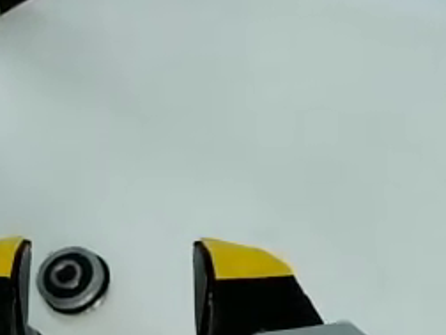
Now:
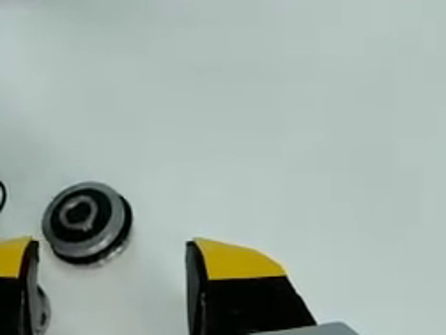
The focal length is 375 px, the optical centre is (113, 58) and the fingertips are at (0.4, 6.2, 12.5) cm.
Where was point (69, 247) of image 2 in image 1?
[60, 301]
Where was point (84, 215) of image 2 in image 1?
[71, 275]
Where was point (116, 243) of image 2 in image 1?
[99, 296]
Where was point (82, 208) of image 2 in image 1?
[68, 270]
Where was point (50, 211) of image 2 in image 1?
[42, 271]
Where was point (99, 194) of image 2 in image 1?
[82, 258]
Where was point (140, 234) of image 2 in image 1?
[121, 285]
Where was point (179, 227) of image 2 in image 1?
[159, 275]
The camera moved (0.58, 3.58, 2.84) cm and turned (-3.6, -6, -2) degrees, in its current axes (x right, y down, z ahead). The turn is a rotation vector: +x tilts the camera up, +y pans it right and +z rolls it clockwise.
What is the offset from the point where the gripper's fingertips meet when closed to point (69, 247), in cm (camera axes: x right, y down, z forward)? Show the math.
Same point in image 1: (60, 301)
Lens distortion: too large to triangulate
Depth ≈ 15.5 cm
Right of the camera ≈ -2.0 cm
Down from the camera ≈ 8.6 cm
From the fingertips = (right, down, depth) - fingertips = (-2.0, 8.6, 15.5) - (0.4, 6.2, 12.5) = (-2.4, 2.4, 3.0) cm
Between the fingers? no
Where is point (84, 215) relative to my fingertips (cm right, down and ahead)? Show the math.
Same point in image 1: (71, 275)
Lens distortion: too large to triangulate
Depth ≈ 16.6 cm
Right of the camera ≈ -1.4 cm
Down from the camera ≈ 7.4 cm
From the fingertips = (right, down, depth) - fingertips = (-1.4, 7.4, 16.6) - (0.4, 6.2, 12.5) = (-1.8, 1.2, 4.1) cm
Between the fingers? no
